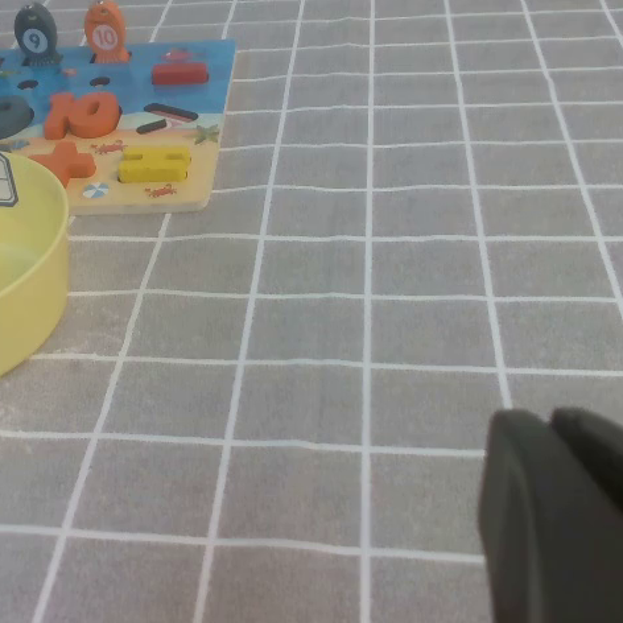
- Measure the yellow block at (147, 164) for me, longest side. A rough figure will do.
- 0.03 m
